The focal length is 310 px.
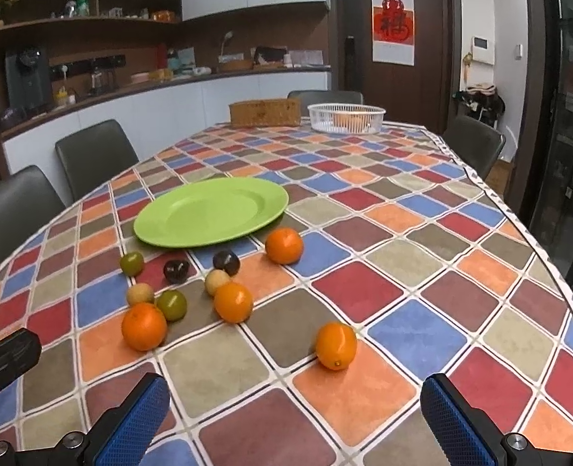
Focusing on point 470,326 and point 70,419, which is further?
point 470,326

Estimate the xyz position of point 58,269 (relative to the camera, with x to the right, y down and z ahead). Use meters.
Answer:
(-0.326, 0.037, 0.350)

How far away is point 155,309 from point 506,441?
0.244m

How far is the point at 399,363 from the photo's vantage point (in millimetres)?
204

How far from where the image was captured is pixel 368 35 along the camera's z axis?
202.2 cm

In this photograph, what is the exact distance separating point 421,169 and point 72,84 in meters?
1.814

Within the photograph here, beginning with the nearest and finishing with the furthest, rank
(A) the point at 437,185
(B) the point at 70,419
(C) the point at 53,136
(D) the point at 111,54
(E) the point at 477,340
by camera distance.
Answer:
(B) the point at 70,419
(E) the point at 477,340
(A) the point at 437,185
(C) the point at 53,136
(D) the point at 111,54

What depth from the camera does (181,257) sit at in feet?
1.134

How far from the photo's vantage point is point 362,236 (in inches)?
14.49

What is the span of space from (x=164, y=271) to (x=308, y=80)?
196.2 centimetres

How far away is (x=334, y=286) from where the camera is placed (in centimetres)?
28.8

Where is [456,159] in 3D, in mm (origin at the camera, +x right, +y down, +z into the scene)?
(430, -204, 693)

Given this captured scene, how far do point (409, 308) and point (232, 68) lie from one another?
2.249 m

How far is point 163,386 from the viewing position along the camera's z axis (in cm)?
9.8

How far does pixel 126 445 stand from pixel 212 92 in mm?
2317

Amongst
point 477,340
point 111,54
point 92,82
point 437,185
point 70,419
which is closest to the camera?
point 70,419

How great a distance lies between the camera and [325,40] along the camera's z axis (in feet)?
6.455

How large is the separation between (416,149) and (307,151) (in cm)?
30.9

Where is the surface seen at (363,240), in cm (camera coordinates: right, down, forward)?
(9.2, 0.8, 36.0)

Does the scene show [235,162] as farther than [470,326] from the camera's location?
Yes

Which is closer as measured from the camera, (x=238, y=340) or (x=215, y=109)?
(x=238, y=340)

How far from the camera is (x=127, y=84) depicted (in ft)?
5.797

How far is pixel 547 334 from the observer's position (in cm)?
20.8
